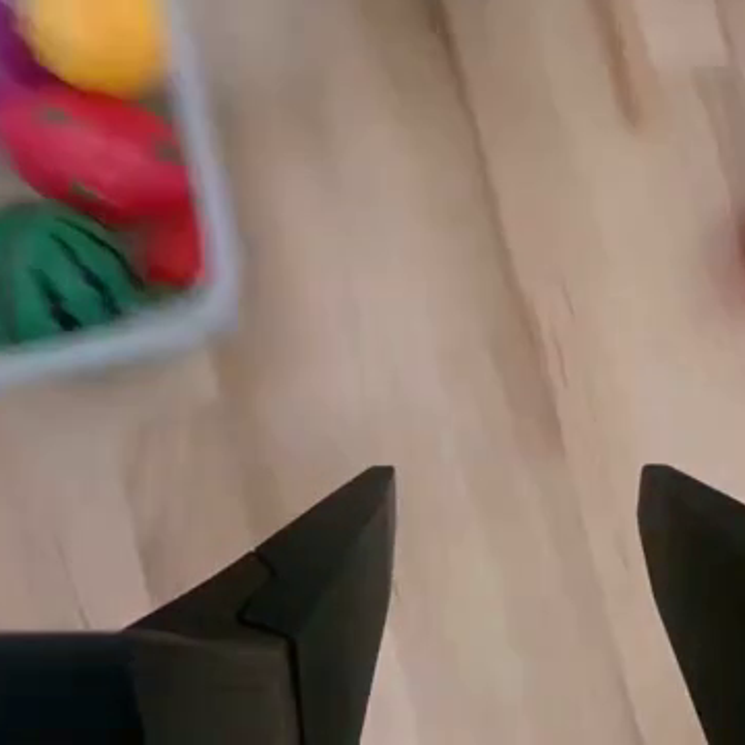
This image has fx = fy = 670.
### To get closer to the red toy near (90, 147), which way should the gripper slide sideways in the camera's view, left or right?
Left.

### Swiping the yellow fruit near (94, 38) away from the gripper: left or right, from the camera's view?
Left.

